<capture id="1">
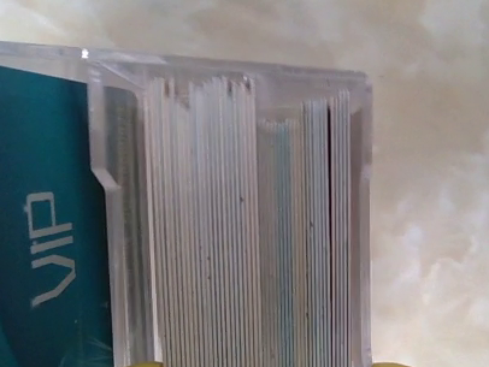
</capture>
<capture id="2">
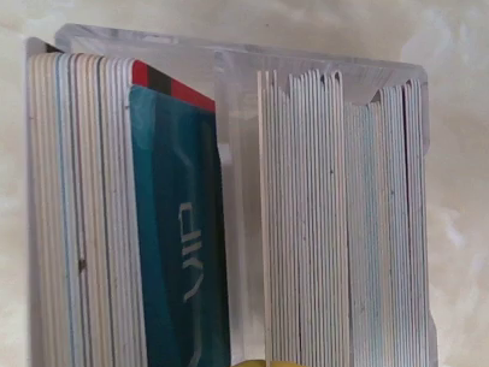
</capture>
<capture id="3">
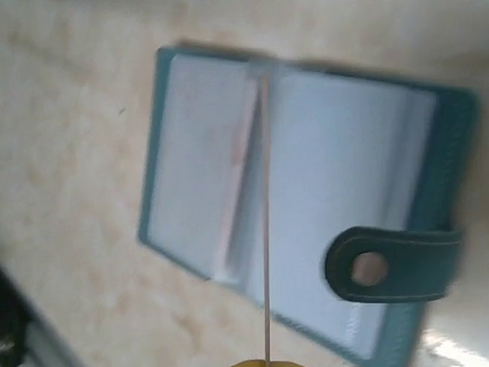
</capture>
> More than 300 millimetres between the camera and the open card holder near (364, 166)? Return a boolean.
False
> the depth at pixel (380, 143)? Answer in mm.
169 millimetres.
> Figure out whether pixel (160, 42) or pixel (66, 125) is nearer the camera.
Pixel (160, 42).
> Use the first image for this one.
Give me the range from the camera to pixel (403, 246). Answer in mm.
174 millimetres.
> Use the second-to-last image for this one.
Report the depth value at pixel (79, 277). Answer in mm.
87 millimetres.
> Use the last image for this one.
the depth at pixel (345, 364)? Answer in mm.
180 millimetres.
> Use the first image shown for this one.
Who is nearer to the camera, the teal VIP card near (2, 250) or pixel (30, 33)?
The teal VIP card near (2, 250).
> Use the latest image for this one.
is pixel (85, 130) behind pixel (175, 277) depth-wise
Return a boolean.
True
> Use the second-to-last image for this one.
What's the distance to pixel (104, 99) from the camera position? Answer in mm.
91 millimetres.
